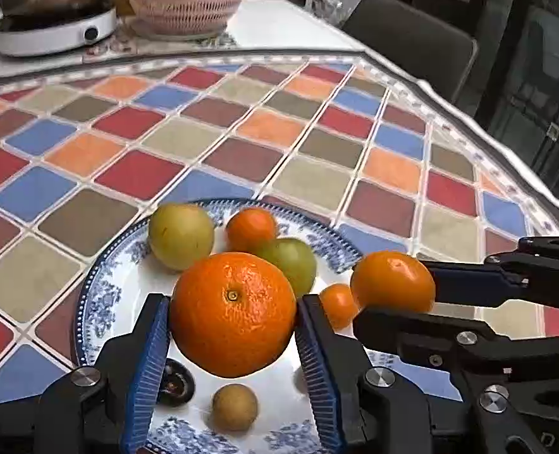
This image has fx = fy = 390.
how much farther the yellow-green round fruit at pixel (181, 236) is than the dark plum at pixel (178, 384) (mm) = 55
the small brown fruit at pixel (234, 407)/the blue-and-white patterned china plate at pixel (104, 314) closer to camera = small brown fruit
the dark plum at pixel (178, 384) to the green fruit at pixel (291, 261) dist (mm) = 104
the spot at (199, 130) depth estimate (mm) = 424
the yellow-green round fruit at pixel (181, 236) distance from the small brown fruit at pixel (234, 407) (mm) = 117
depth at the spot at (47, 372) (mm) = 203
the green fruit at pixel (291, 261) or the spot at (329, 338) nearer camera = spot at (329, 338)
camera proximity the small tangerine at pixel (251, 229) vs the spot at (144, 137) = small tangerine at pixel (251, 229)
